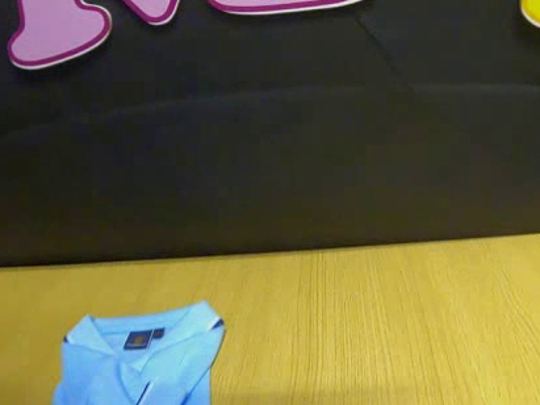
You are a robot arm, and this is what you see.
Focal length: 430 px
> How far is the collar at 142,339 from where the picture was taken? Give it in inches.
about 16.4 in
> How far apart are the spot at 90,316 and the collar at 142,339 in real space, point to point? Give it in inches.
about 3.4 in
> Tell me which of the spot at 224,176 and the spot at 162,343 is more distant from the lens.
the spot at 224,176
